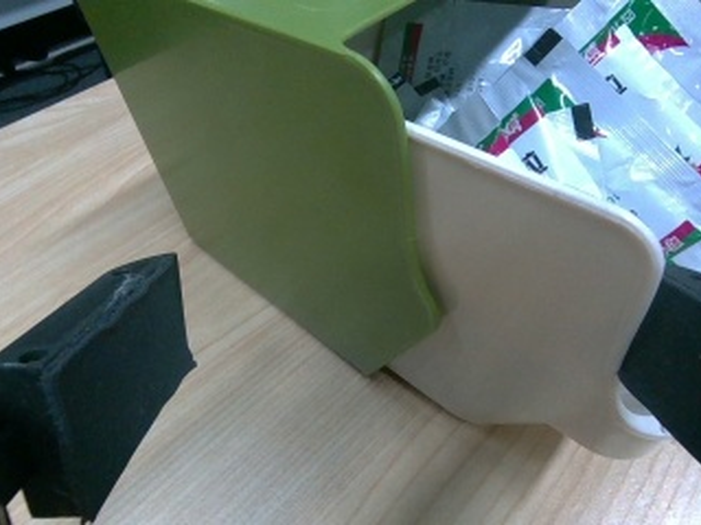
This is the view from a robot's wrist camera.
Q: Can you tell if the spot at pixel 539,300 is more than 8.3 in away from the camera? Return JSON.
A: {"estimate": false}
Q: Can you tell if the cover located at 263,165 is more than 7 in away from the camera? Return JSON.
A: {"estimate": false}
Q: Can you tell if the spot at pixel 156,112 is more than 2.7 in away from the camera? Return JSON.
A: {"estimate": true}
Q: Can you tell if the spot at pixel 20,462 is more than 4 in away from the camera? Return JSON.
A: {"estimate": false}
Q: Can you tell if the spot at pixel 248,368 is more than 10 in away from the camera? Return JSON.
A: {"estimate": false}
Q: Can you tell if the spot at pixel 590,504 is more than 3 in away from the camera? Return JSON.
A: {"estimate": true}
